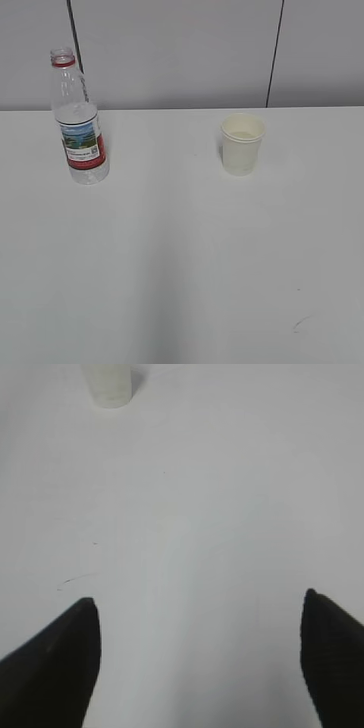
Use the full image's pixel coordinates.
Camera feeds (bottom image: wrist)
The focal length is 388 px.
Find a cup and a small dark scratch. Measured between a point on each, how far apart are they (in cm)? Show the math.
Cup: pixel (109, 384), depth: about 47.8 cm
Small dark scratch: pixel (76, 579), depth: about 35.3 cm
Offset in the image plane: about 22.6 cm
Depth offset = 47.8 - 35.3 = 12.5 cm
Total distance = sqrt(offset in the image plane^2 + depth offset^2) = sqrt(22.6^2 + 12.5^2) = 25.8 cm
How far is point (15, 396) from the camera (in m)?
0.52
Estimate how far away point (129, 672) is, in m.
0.30
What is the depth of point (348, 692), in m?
0.09
